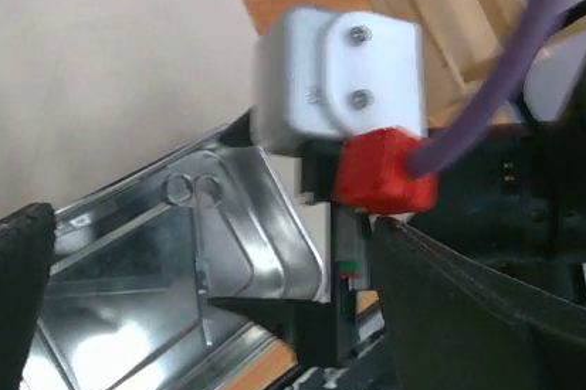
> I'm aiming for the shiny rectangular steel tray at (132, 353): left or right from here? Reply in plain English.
From what I can see, left.
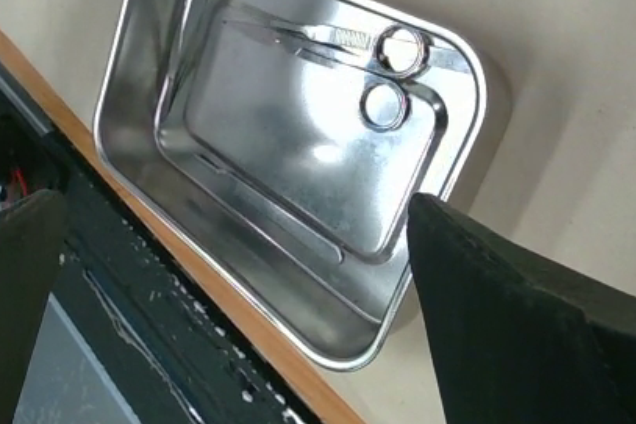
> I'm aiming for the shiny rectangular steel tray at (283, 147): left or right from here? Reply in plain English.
From what I can see, right.
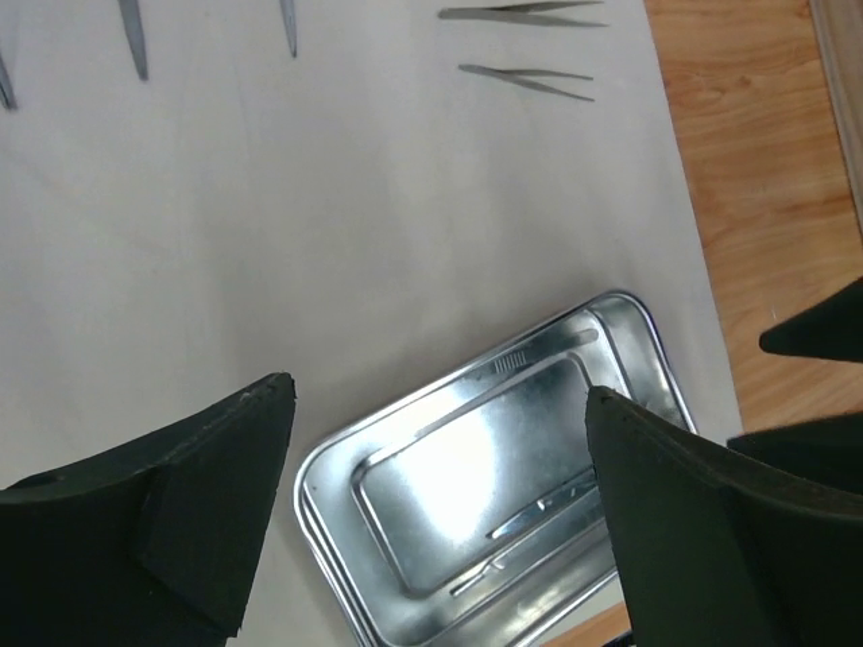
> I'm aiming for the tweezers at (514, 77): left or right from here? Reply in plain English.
From what I can see, right.
